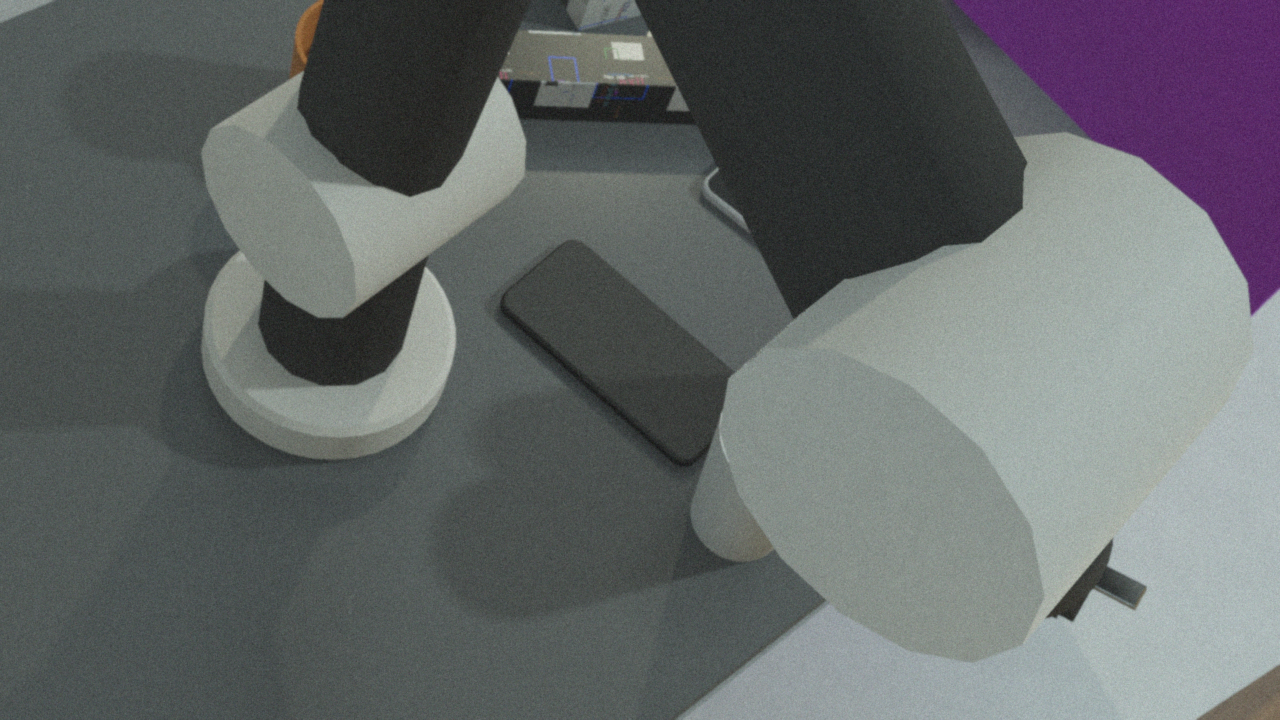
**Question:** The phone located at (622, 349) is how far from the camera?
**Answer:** ~109.4 cm

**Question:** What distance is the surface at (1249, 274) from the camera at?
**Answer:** ~157.1 cm

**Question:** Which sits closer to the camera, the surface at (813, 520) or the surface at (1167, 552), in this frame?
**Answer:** the surface at (813, 520)

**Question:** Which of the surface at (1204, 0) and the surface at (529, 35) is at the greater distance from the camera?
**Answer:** the surface at (1204, 0)

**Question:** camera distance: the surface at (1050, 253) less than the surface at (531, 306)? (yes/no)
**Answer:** yes

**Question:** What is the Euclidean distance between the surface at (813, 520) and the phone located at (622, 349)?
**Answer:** ~57.8 cm

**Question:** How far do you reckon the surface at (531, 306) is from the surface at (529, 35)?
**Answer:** ~18.9 cm

